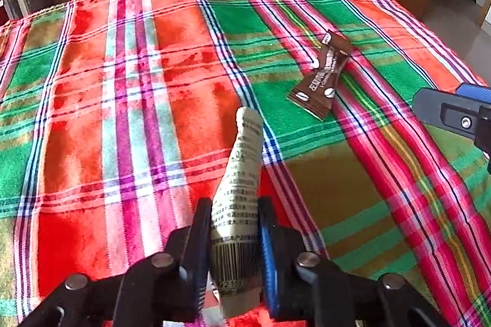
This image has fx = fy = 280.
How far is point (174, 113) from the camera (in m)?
0.162
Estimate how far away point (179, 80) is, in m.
0.181
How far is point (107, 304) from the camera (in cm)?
6.1
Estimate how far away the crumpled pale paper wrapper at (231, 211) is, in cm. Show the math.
Physical span ≈ 1.6 cm
Edges: (211, 211), (258, 212)
Span in pixels = √((258 - 211)² + (212 - 211)²) = 47 px
Depth = focal length × physical span / span in pixels = 280 × 1.6 / 47 = 9.5 cm
